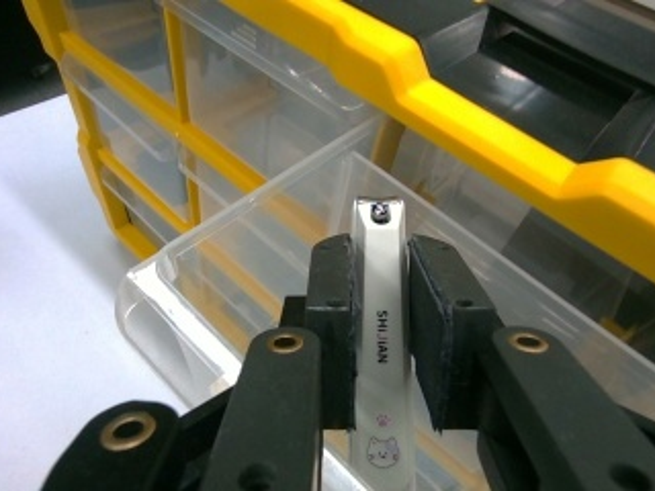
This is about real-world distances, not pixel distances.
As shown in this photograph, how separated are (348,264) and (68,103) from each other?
61.2 cm

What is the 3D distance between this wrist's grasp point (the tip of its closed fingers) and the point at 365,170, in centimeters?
3.8

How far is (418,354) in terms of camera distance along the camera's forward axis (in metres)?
0.089

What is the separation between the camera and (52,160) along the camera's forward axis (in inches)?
20.05

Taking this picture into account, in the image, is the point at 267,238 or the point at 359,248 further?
the point at 267,238

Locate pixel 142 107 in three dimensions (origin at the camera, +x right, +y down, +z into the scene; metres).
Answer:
(-0.109, -0.082, 0.266)

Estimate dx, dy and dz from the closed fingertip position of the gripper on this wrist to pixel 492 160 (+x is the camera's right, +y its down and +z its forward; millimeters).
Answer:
(33, -30, 9)

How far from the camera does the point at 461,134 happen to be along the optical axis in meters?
0.125

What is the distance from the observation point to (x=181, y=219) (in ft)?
1.070

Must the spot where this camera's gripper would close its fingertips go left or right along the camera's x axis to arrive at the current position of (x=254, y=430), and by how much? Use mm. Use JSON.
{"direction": "left", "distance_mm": 21}

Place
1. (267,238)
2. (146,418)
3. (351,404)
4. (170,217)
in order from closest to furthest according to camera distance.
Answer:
(146,418), (351,404), (267,238), (170,217)

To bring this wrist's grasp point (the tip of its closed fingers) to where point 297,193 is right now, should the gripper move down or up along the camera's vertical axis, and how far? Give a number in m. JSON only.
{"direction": "up", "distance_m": 0.021}

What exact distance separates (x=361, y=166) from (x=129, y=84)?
19.6cm

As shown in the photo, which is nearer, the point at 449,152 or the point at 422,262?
the point at 422,262

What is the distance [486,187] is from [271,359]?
3.89 inches

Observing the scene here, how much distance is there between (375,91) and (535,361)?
9.7 cm

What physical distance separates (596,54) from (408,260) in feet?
0.378

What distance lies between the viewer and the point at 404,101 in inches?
5.18

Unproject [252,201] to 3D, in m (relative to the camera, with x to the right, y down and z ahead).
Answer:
(-0.019, -0.011, 0.113)

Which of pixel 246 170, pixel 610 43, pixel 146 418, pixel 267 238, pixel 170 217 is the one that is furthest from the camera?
pixel 170 217

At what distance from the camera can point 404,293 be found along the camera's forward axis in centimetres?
9.5

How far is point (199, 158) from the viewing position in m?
0.250

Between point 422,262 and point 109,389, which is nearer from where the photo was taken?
point 422,262

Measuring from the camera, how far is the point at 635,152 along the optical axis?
11.5 cm

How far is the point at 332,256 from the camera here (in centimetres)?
9.4

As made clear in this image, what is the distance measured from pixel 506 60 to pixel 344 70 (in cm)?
6.1

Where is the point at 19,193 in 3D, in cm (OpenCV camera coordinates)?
(-32.3, -5.5, 47.4)
